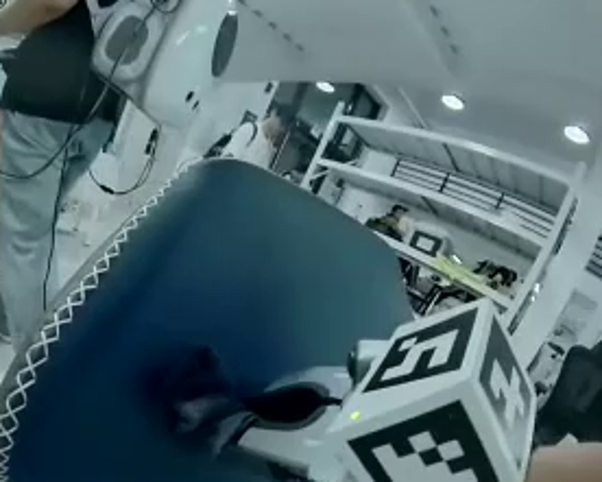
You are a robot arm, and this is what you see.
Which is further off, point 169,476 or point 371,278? Point 371,278.
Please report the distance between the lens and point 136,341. Approx. 16.8 centimetres.
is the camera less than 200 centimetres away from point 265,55 No.
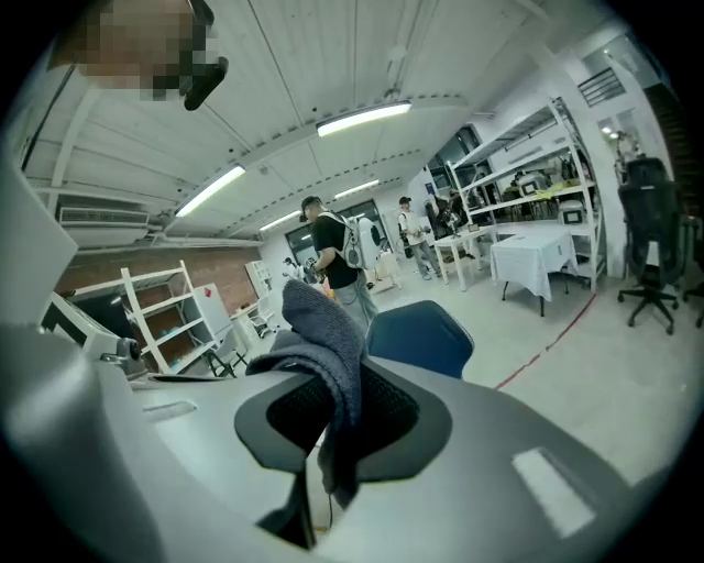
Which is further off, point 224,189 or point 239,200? Point 239,200.
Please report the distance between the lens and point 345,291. Approx. 144.7 centimetres.
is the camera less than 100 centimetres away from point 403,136 No.
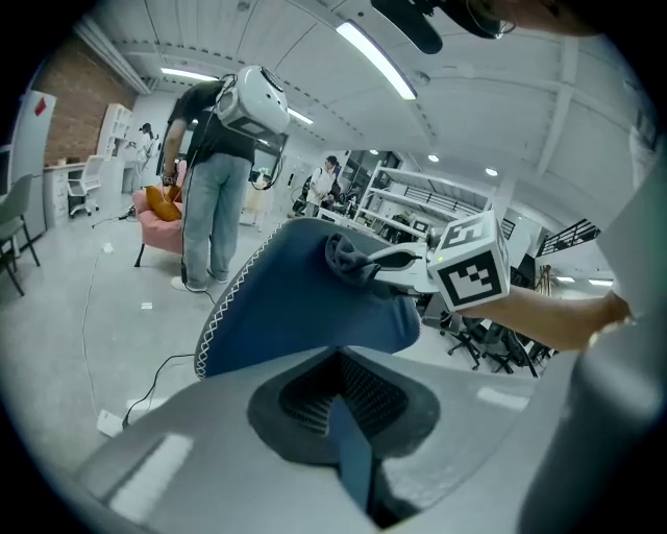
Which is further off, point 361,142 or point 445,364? Point 361,142.
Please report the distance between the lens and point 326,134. Approx. 367.0 centimetres.
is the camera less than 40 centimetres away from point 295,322 Yes.
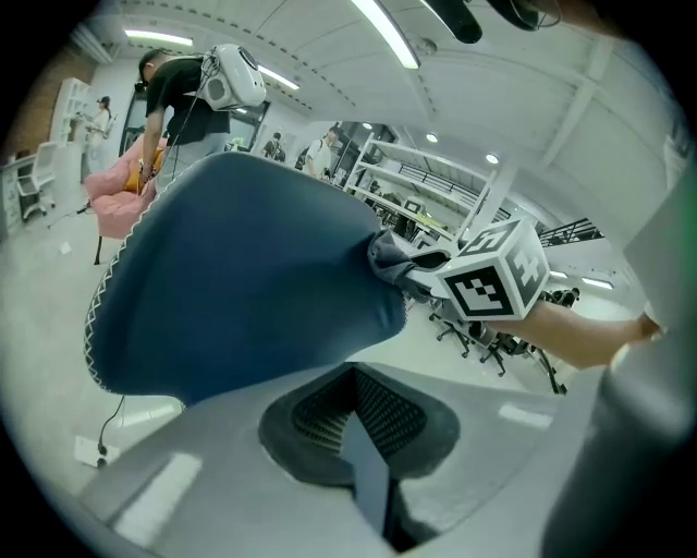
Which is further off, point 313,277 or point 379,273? Point 379,273.
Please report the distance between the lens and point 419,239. Approx. 214.5 centimetres.
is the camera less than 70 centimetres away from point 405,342 No.
